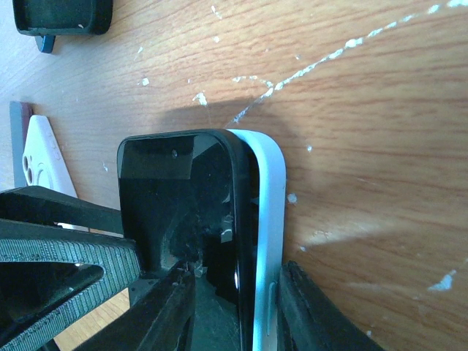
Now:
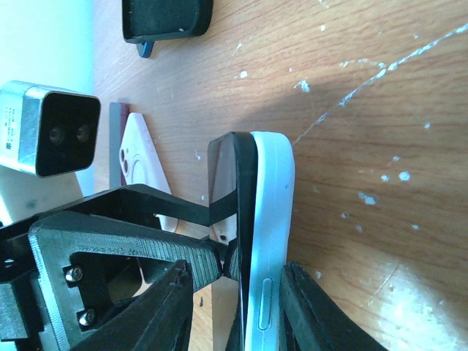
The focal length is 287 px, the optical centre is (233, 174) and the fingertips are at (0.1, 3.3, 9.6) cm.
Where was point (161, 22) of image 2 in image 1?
[59, 14]
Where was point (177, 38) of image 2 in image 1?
[77, 35]
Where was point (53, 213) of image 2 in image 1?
out of view
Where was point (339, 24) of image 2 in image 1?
[231, 37]
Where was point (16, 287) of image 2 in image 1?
out of view
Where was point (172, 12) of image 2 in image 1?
[69, 3]
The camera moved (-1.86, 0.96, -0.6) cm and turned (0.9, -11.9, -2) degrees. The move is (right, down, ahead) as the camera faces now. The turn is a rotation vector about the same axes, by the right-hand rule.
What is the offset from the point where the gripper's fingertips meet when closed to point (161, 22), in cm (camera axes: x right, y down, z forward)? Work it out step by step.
Same point in image 1: (59, 14)
Lens distortion: small, but the shift is too small to rely on once the turn is undone
Estimated depth ≈ 23.6 cm
Right of the camera = (x - centre x) * depth / focal length = (161 - 233) * 23.6 / 287 = -5.9 cm
Down from the camera = (y - centre y) * depth / focal length = (22 - 174) * 23.6 / 287 = -12.5 cm
From the fingertips = (right, down, depth) - fingertips = (-5.9, -12.5, 23.6) - (0.1, 3.3, 9.6) = (-6.0, -15.8, 14.0) cm
If I closed now, would that point be between the fingertips? no
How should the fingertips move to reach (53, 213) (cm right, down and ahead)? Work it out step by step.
Same point in image 1: out of view, so can't triangulate
Estimated depth ≈ 13.4 cm
Right of the camera = (x - centre x) * depth / focal length = (53 - 233) * 13.4 / 287 = -8.4 cm
Down from the camera = (y - centre y) * depth / focal length = (213 - 174) * 13.4 / 287 = 1.8 cm
From the fingertips = (right, down, depth) - fingertips = (-8.4, 1.8, 13.4) - (0.1, 3.3, 9.6) = (-8.5, -1.5, 3.8) cm
If I closed now, would that point be between the fingertips? no
